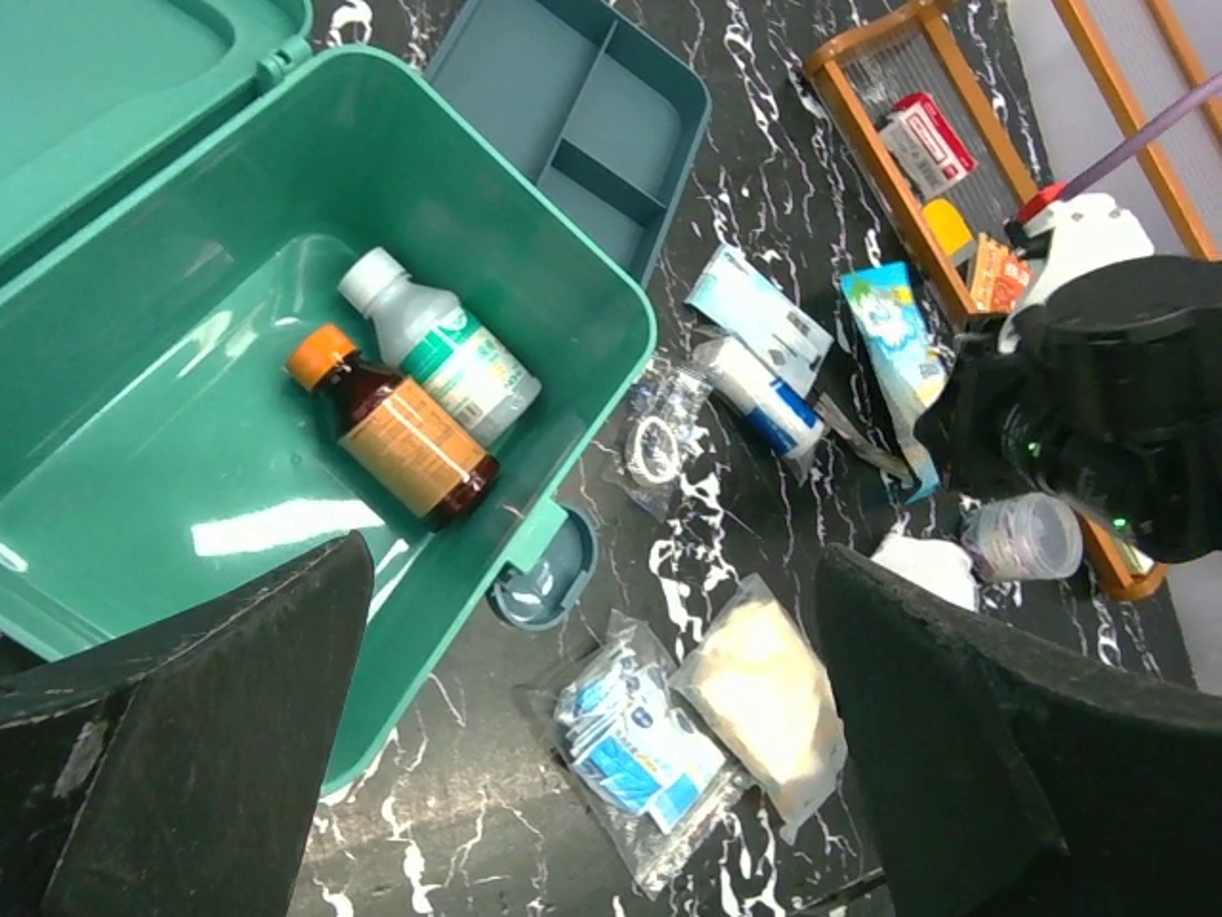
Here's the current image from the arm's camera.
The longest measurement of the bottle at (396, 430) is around 3.9 inches.
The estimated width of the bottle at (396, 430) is 1.6 inches.
